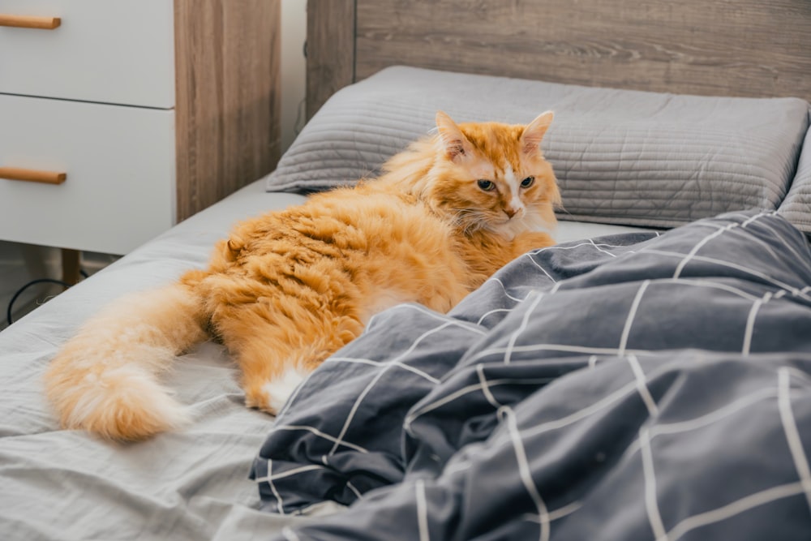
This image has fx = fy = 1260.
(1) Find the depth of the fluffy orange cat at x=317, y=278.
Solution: 1.33 m
